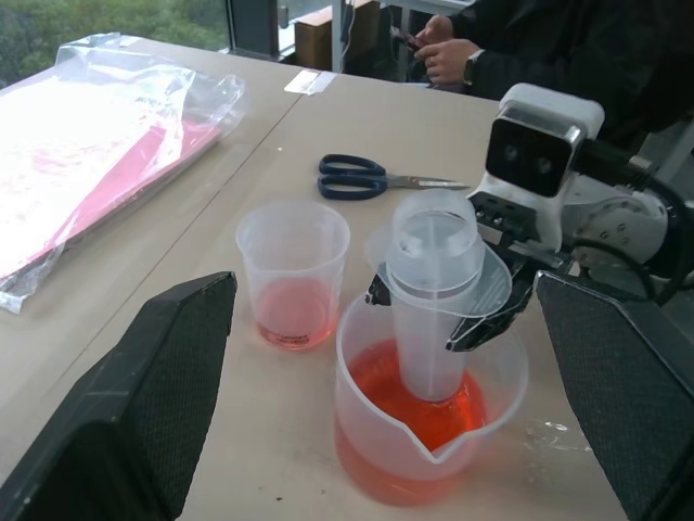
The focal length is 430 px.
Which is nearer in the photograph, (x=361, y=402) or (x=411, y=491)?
(x=361, y=402)

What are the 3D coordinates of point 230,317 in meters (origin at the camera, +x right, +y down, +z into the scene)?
(-0.027, 0.013, 0.097)

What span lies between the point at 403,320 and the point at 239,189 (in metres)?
0.31

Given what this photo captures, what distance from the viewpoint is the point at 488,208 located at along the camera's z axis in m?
0.24

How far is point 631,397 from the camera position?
0.223 feet

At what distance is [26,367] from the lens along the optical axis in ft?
0.97

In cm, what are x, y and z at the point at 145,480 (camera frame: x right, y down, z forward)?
(-2.9, 3.2, 6.0)

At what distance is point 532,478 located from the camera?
0.26 m

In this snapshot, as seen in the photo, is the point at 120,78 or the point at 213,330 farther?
the point at 120,78

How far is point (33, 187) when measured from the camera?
39.0 centimetres

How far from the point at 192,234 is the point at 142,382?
0.37 metres

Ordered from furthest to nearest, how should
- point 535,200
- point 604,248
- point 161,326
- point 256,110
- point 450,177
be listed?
point 256,110 > point 450,177 > point 604,248 > point 535,200 > point 161,326

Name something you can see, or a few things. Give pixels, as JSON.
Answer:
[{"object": "large clear plastic syringe", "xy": [436, 291]}, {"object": "smaller clear cup", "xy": [294, 275]}, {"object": "larger clear spouted beaker", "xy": [428, 435]}]

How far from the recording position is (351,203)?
1.510ft

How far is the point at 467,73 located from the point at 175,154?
646 millimetres

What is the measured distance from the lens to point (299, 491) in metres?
0.25

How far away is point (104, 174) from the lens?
0.42 meters

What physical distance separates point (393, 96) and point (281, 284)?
49.2cm
